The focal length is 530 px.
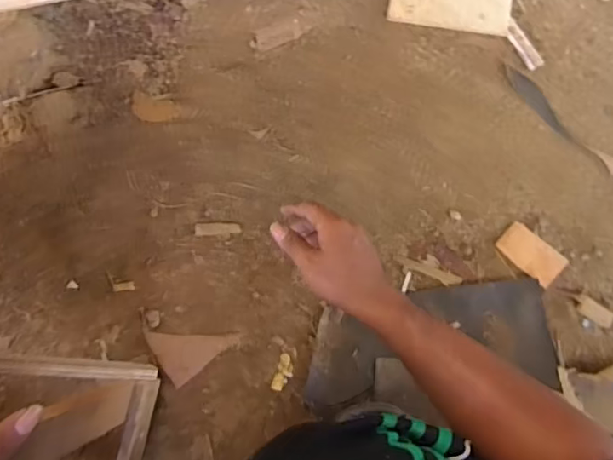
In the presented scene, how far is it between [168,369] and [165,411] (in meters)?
0.062

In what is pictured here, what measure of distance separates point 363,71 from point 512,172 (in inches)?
10.38

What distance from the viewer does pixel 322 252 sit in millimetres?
530

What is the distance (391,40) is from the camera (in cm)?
79.7

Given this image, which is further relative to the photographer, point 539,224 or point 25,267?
point 25,267

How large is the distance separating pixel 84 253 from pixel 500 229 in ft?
2.040

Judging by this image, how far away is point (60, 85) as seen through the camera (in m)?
0.807

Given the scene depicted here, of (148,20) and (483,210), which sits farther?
(148,20)

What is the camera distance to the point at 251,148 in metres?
0.798

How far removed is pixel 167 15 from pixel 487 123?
521 millimetres

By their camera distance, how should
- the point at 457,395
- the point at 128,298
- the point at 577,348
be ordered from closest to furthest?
the point at 457,395 < the point at 577,348 < the point at 128,298

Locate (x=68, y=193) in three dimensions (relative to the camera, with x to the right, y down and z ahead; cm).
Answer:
(-36.3, -5.5, 80.6)

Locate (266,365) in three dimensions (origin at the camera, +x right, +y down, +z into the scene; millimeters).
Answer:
(-59, 203, 790)

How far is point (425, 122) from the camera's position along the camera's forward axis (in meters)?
0.779

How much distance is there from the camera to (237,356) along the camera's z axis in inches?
31.16

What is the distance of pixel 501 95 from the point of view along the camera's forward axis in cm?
77.7

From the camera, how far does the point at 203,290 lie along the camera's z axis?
0.801 m

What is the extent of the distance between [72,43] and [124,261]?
0.346 metres

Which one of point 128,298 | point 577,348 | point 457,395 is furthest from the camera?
point 128,298

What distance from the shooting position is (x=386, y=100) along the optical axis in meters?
0.785

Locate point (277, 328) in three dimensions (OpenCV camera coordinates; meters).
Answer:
(-0.044, 0.147, 0.793)

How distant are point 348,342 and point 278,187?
0.253 metres
